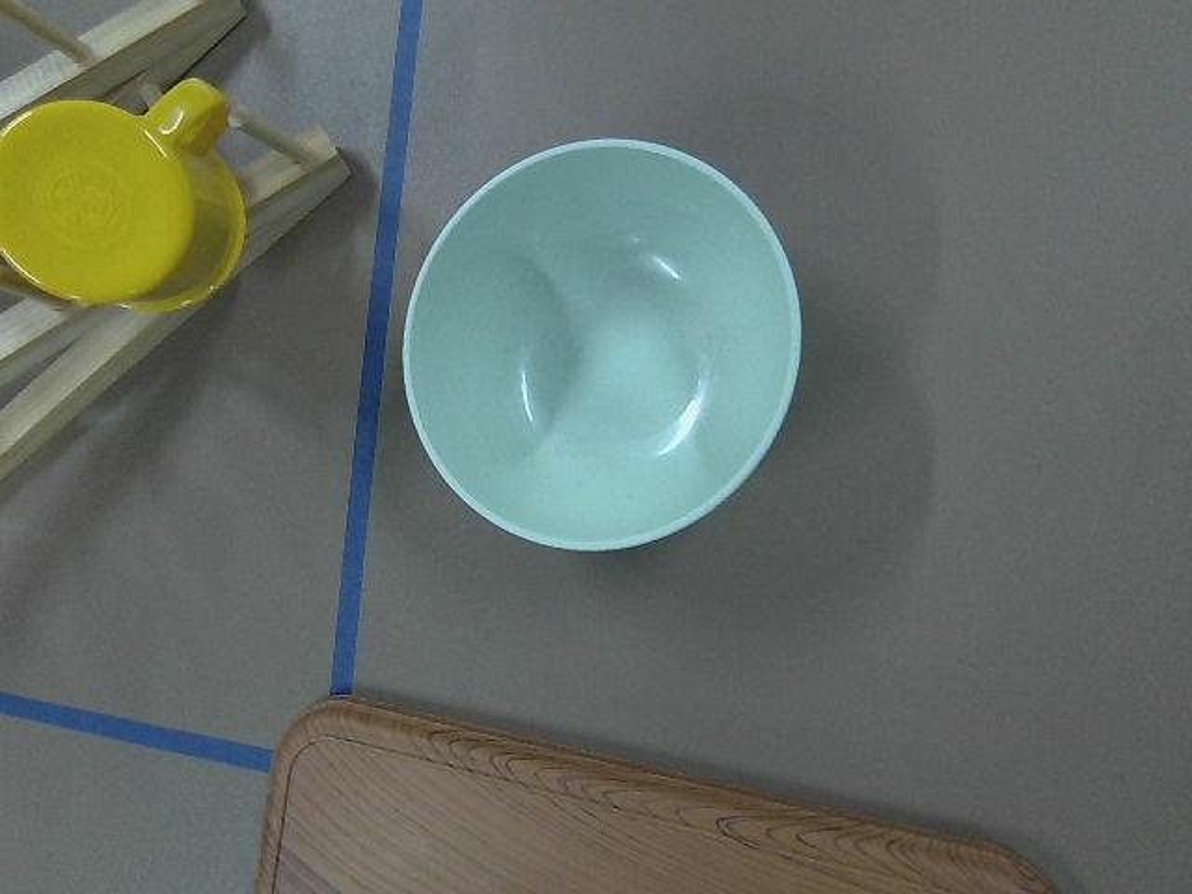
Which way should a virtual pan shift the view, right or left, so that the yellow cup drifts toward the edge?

Right

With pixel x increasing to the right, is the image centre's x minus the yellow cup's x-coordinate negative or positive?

Positive

